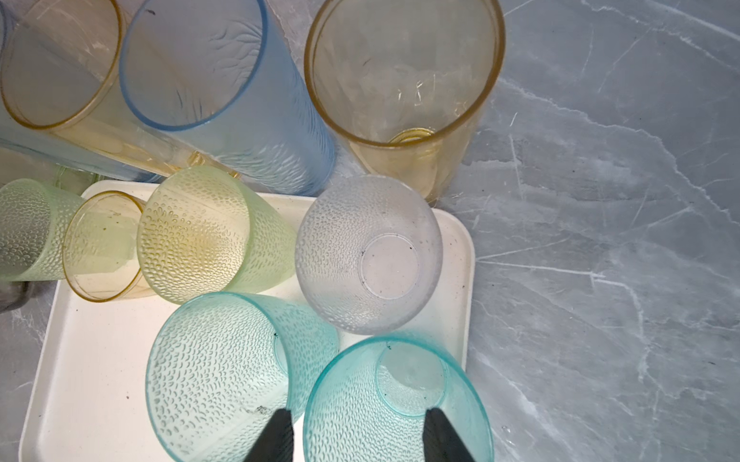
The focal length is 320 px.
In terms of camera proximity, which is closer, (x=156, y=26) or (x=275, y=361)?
(x=156, y=26)

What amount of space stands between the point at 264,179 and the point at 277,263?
5.9 centimetres

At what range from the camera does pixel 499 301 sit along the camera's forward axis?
0.792 feet

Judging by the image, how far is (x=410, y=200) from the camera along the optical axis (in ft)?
0.545

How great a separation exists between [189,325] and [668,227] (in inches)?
12.40

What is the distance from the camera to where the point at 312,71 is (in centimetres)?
14.5

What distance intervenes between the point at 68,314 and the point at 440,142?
387 mm

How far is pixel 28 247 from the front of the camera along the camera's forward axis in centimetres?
24.6

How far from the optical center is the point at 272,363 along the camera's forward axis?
0.246 m

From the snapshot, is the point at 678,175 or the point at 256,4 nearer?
the point at 256,4

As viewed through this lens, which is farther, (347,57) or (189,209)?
(189,209)

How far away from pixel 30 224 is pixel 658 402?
468 mm

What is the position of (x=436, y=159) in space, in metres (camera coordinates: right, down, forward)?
(0.030, -0.031, 0.151)

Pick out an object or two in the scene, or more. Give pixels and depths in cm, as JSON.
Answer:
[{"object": "cream tray", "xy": [89, 386], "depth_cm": 29.2}]

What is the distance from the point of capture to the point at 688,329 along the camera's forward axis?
216 mm

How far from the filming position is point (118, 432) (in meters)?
0.279

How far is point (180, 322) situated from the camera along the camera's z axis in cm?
16.2

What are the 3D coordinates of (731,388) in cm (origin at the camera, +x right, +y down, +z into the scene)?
(22.9, 9.4, 20.7)
